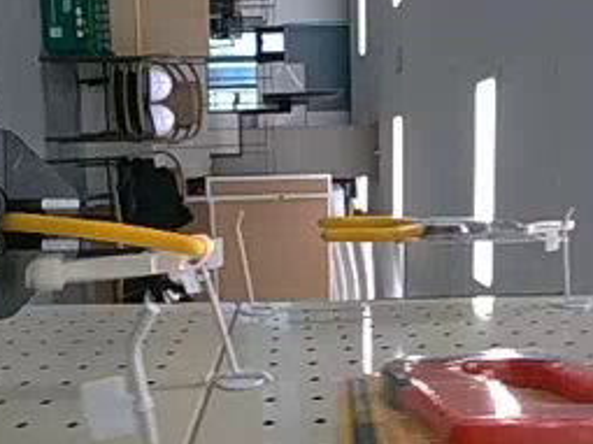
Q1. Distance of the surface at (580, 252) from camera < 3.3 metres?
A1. Yes.

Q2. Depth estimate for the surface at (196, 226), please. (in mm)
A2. 3517 millimetres.

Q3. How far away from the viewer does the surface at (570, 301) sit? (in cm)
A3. 52.0 centimetres.

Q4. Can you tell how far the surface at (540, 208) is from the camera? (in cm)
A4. 241.0 centimetres.

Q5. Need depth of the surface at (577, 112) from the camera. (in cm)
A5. 209.6 centimetres.

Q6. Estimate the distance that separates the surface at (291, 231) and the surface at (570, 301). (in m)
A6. 3.039 metres.

